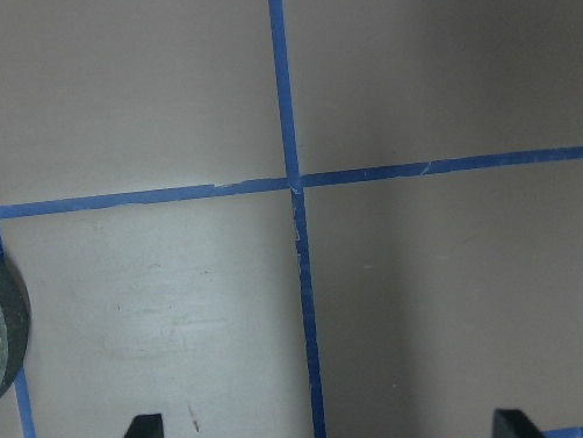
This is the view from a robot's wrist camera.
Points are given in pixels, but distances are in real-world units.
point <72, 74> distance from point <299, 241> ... 216 millimeters
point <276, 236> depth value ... 431 millimeters
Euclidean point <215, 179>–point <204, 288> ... 89 millimeters
